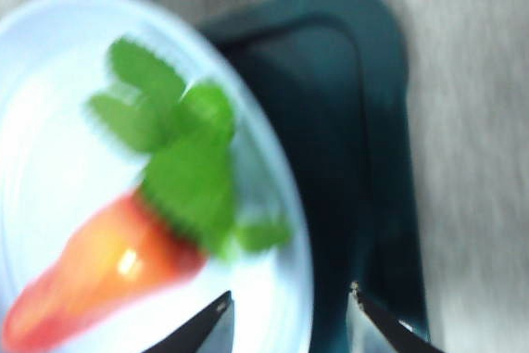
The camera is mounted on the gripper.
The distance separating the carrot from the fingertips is six centimetres.
